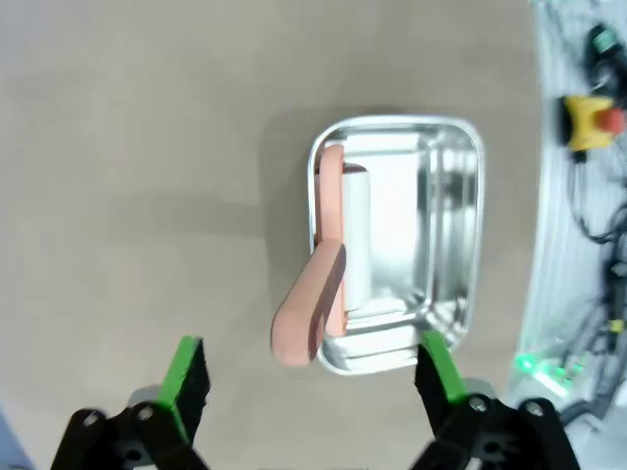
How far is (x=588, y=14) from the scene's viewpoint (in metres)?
0.440

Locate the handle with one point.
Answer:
[312,307]

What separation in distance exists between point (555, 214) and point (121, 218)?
1.970 feet

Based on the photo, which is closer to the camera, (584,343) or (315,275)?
(315,275)

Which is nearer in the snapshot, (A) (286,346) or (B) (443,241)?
(A) (286,346)

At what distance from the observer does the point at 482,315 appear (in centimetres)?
35.9

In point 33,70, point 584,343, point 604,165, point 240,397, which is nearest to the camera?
point 33,70

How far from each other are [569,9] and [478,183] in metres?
0.486

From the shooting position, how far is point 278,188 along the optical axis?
284mm

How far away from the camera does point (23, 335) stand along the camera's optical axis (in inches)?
10.59

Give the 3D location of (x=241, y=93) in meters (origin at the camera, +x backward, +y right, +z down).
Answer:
(-0.261, -0.052, -0.104)

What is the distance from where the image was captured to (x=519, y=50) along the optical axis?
291 mm

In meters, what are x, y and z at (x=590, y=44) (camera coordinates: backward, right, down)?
(-0.448, 0.461, -0.318)

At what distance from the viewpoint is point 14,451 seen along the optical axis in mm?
297

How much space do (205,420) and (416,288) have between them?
0.238m

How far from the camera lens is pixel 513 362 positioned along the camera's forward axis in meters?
0.391

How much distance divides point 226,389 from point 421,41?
0.349 metres

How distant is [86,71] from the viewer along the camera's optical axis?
0.231 meters
